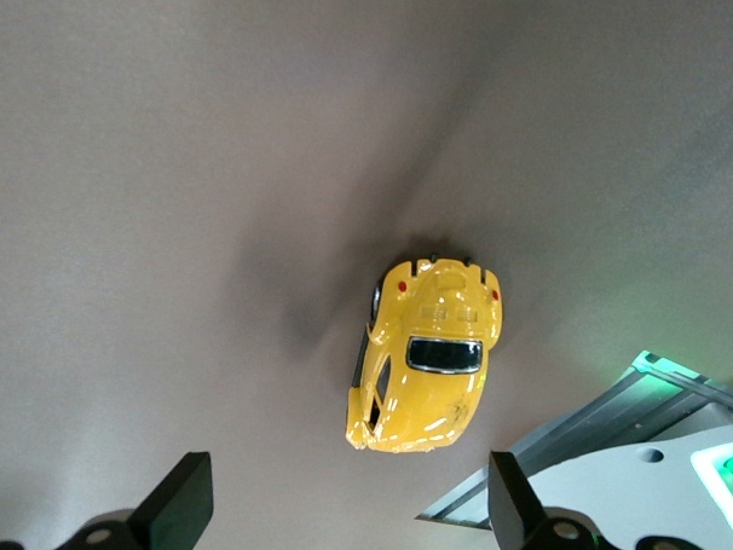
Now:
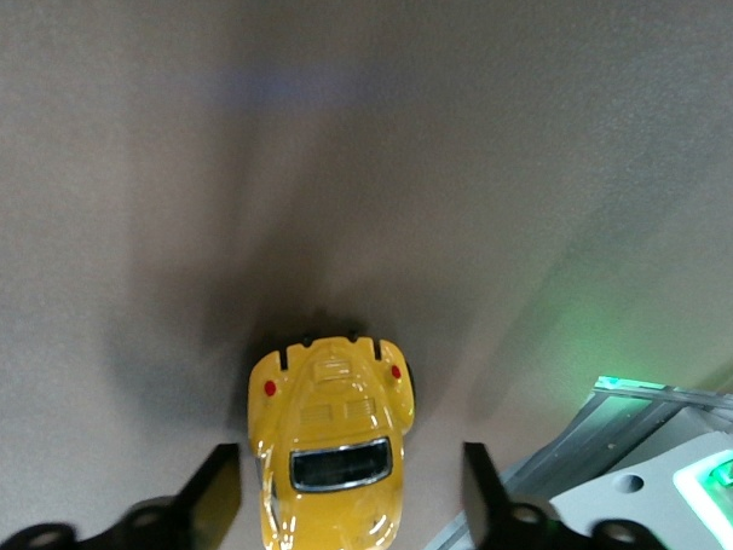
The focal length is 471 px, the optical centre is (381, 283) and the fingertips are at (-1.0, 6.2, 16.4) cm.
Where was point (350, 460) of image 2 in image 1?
[452, 353]
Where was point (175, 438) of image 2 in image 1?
[302, 327]
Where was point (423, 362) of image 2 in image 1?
[508, 299]
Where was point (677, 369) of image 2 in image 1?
[714, 360]
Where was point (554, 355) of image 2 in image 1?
[611, 320]
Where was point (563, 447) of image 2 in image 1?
[595, 416]
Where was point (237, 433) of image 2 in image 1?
[353, 330]
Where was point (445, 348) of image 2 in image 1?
[527, 293]
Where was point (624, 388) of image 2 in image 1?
[660, 370]
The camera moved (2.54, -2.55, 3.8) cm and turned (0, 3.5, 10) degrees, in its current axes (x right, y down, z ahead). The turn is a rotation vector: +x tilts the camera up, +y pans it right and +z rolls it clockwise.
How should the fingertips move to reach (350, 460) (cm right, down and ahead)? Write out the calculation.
Match in image 1: (452, 353)
Lens distortion: small
Without the rotation = (452, 353) rotated by (0, -3.5, -10) degrees = (434, 342)
Shift in y = 342 − 460 = -118 px
Pixels from centre = 342 − 283 = 59 px
Depth = (focal length × move down − pixels from centre × move ahead) / shift = (471 × (-2.55) − 59 × 3.8) / (-118) = (-1201.05 − 224.2) / (-118) = -1425.25 / (-118) = 12.1 cm
Right of the camera = (x − centre x) × depth / focal length = (350 − 381) × 12.1 / 471 = -0.8 cm
Down from the camera = (y − centre y) × depth / focal length = (460 − 283) × 12.1 / 471 = 4.5 cm
Offset = (right, down, depth) − fingertips = (-0.8, 4.5, 12.1) − (-1.0, 6.2, 16.4) = (0.2, -1.7, -4.3) cm
Between the fingers? no
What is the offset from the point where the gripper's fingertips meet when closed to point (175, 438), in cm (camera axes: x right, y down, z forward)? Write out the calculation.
Match in image 1: (302, 327)
Lens distortion: small
Without the rotation = (302, 327) rotated by (0, -3.5, -10) degrees = (281, 343)
Shift in x = 281 − 175 = 106 px
Pixels from centre = 281 − 381 = -100 px
Depth = (focal length × move right − pixels from centre × move ahead) / shift = (471 × 2.54 − (-100) × 3.8) / 106 = (1196.34 − (-380)) / 106 = 1576.34 / 106 = 14.9 cm
Right of the camera = (x − centre x) × depth / focal length = (175 − 381) × 14.9 / 471 = -6.5 cm
Down from the camera = (y − centre y) × depth / focal length = (438 − 283) × 14.9 / 471 = 4.9 cm
Offset = (right, down, depth) − fingertips = (-6.5, 4.9, 14.9) − (-1.0, 6.2, 16.4) = (-5.5, -1.3, -1.5) cm
Between the fingers? no
